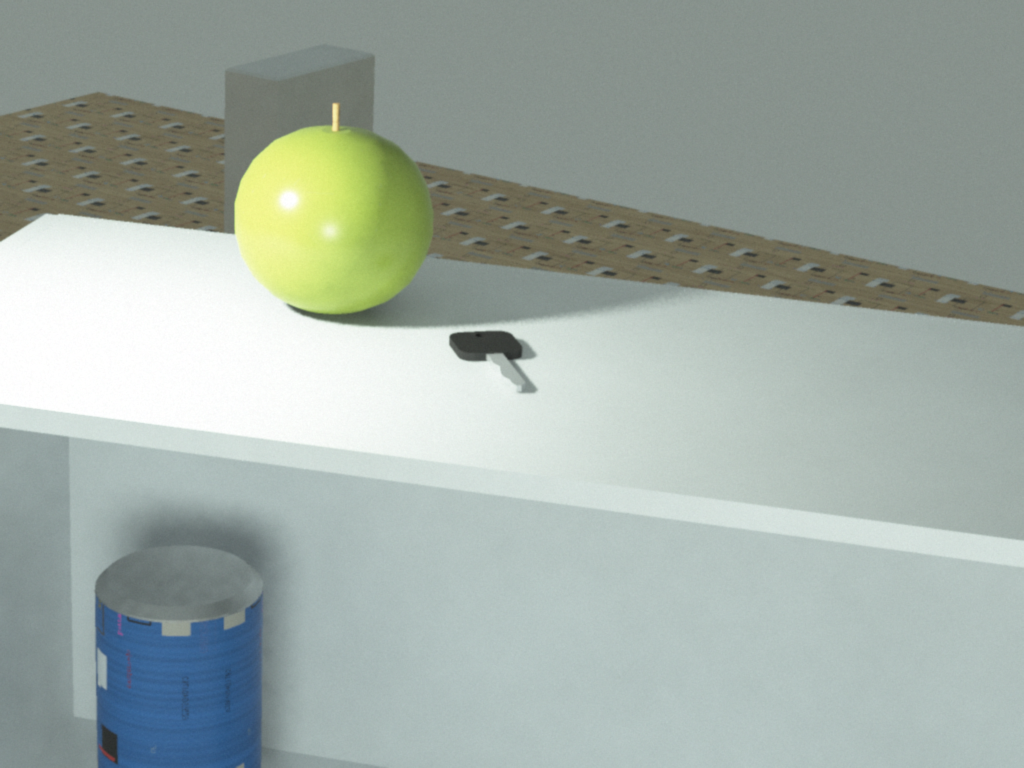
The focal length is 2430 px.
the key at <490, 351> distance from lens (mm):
876
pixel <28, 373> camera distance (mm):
842
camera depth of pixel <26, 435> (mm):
1010
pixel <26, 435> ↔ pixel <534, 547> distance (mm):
217
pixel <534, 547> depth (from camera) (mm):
1018
